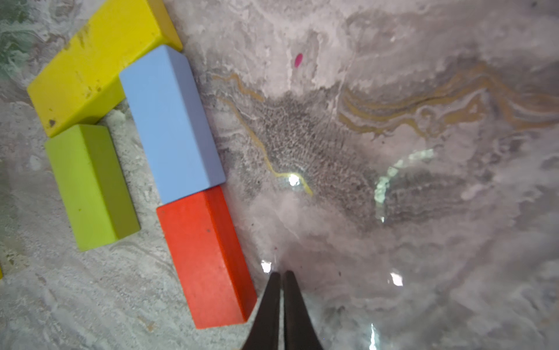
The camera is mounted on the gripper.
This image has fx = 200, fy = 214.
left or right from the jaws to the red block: left
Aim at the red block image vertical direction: up
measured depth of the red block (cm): 9.0
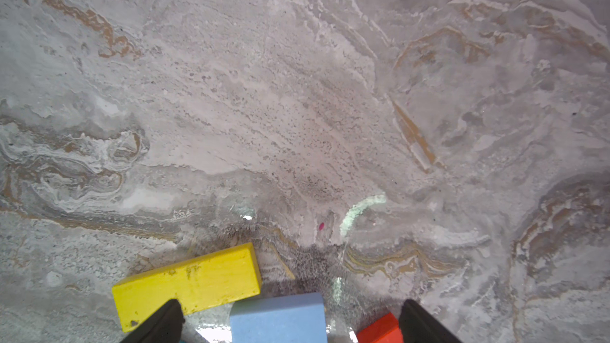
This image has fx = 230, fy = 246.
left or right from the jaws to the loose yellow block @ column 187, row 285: left
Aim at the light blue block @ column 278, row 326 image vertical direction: down
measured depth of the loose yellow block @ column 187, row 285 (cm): 14.1
